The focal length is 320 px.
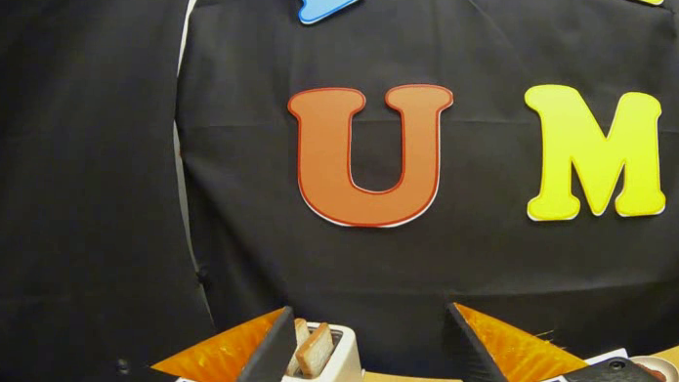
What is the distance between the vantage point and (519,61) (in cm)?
44.8

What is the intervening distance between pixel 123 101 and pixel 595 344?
115.5 centimetres

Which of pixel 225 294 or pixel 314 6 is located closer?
pixel 314 6

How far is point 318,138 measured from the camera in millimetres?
557

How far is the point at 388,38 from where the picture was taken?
0.515m

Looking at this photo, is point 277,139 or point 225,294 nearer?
point 277,139

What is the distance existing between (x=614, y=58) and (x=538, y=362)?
0.687 metres

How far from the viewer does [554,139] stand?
1.454ft

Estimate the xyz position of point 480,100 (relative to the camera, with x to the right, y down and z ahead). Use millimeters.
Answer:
(239, -179, 477)

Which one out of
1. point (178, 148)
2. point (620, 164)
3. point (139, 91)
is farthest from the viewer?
point (178, 148)

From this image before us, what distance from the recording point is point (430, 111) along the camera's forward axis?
0.500 metres

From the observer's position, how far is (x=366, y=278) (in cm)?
54.3

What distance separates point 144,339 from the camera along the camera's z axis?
517 millimetres

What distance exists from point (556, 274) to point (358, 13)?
69.5 centimetres

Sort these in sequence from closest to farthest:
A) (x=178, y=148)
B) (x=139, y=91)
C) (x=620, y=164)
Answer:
(x=620, y=164) → (x=139, y=91) → (x=178, y=148)

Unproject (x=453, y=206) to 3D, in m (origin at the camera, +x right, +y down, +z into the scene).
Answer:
(0.190, 0.031, 0.495)

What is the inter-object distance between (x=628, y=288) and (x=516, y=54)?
0.588 m

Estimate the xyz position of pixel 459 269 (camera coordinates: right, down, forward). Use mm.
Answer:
(206, 157, 498)

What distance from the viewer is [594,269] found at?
436 mm

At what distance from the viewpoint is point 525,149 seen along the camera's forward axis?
46.2 cm

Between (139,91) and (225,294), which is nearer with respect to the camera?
(139,91)

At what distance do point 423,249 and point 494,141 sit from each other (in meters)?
0.245

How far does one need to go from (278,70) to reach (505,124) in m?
0.448
